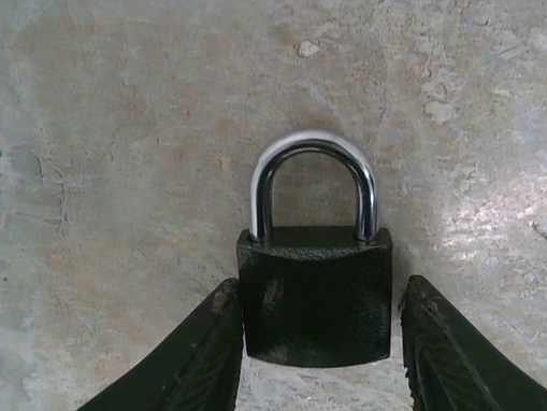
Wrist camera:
How far to the left or right of where the gripper is pointing is the small dark padlock at (314, 283)?
left: 0.2cm
Along the tool's pointing axis, how far past the tip is the silver shackle at (321, 142)?
about 0.5cm
Does the direction the gripper faces take it within 2.3cm of the silver shackle at (321, 142)?
no
How far does the small dark padlock at (314, 283) lie from the point of view of this shot?
about 8.4cm
